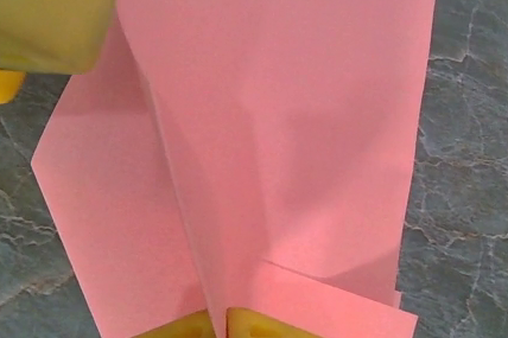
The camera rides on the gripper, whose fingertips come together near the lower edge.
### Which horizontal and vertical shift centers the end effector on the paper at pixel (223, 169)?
Left by 1 millimeter, then up by 15 millimeters

